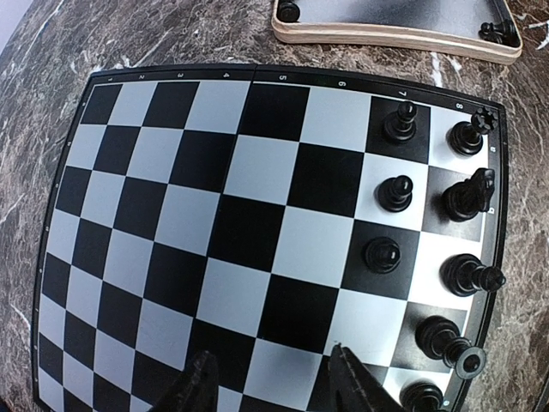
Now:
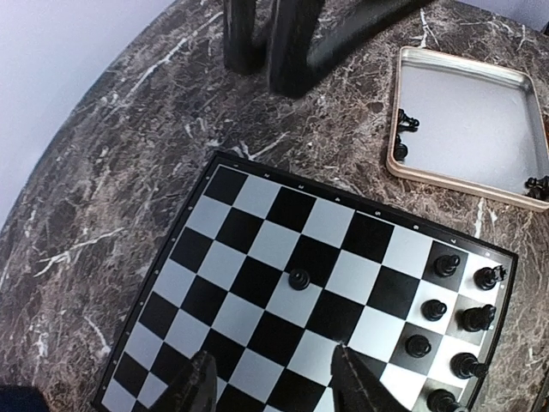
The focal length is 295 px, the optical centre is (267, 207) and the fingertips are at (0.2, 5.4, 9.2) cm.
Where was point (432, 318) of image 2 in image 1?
[395, 207]
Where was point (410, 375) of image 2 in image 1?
[380, 303]
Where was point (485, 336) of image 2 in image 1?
[484, 225]
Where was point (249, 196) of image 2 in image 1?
[124, 106]
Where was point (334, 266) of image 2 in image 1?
[232, 159]
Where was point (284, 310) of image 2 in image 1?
[176, 236]
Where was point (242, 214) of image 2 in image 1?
[118, 129]
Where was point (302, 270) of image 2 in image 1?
[192, 176]
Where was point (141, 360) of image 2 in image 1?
[54, 340]
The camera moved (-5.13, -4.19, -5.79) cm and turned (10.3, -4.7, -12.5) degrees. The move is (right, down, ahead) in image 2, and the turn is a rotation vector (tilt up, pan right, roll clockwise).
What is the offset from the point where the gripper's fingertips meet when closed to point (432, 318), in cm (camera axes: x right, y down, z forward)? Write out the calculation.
Match in image 1: (395, 207)
Lens distortion: too large to triangulate
Estimated depth ≈ 16.9 cm
Right of the camera ≈ 11.2 cm
Down from the camera ≈ 7.6 cm
From the fingertips = (right, down, depth) - fingertips = (11.2, 7.6, 16.9) - (0.2, 5.4, 9.2) = (11.0, 2.2, 7.7) cm
Between the fingers? no
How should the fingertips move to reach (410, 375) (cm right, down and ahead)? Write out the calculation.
Match in image 1: (380, 303)
Lens distortion: too large to triangulate
Estimated depth ≈ 16.2 cm
Right of the camera ≈ 9.7 cm
Down from the camera ≈ 11.5 cm
From the fingertips = (right, down, depth) - fingertips = (9.7, 11.5, 16.2) - (0.2, 5.4, 9.2) = (9.5, 6.1, 7.0) cm
Between the fingers? no
